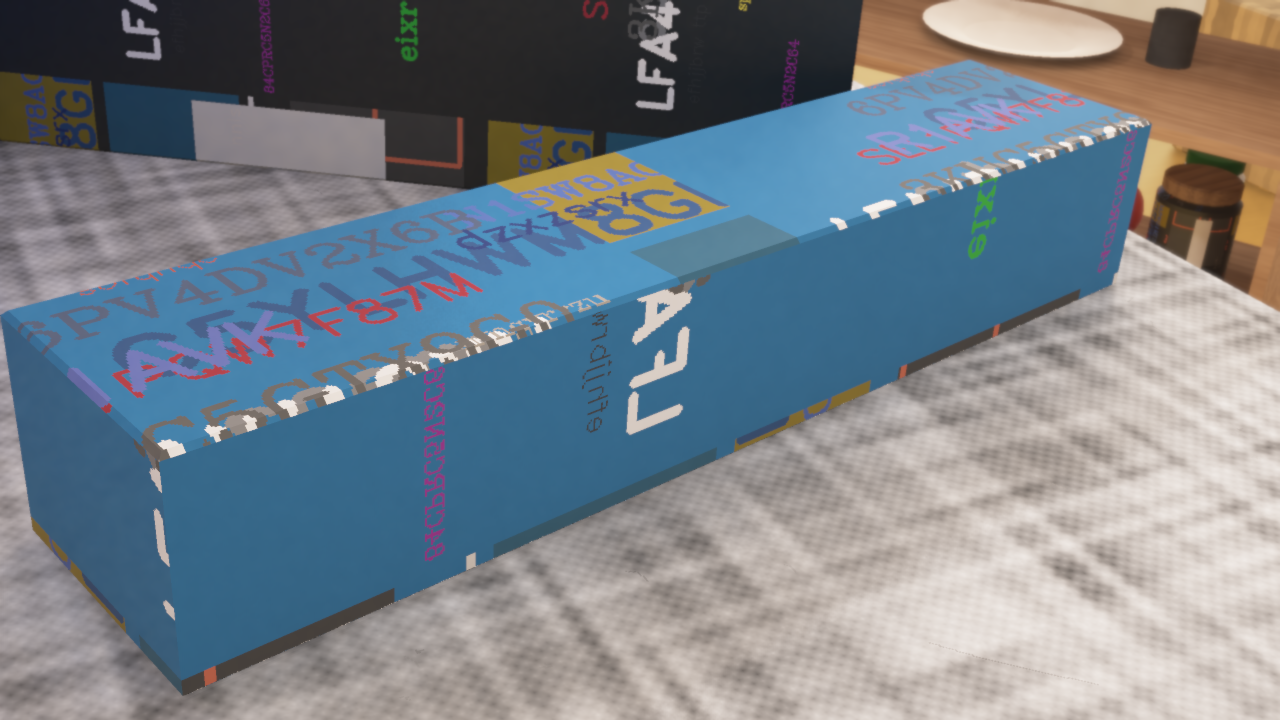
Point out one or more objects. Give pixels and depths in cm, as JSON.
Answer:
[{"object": "box", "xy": [536, 349], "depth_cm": 21.2}]

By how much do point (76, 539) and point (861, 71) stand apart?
2606 mm

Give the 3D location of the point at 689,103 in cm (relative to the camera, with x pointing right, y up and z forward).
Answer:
(1.0, 5.4, 32.8)

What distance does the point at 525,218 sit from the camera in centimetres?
24.2

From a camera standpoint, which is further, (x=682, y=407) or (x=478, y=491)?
(x=682, y=407)

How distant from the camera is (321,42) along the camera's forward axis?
0.33 meters

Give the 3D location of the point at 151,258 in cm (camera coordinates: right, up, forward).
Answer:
(-9.5, 2.0, 30.4)

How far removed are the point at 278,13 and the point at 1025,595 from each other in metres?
0.20

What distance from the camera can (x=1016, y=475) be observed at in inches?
9.96

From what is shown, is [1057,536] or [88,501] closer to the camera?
[88,501]

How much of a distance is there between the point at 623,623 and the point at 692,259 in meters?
0.06

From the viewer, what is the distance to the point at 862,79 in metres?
2.68

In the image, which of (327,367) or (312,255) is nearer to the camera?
(327,367)

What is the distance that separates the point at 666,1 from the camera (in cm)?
31.9

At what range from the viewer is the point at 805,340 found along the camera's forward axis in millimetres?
254

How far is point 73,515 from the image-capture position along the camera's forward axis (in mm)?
206

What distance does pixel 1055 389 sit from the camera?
28.0 cm

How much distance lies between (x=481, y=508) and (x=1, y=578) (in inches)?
2.61
